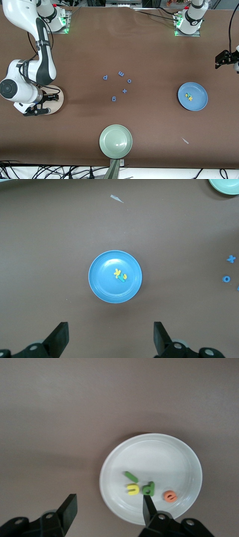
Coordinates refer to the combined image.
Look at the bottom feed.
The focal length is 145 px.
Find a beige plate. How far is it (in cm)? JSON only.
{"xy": [157, 451], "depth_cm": 29.5}
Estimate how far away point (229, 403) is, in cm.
26.9
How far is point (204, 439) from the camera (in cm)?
29.0
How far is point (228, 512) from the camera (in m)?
0.335
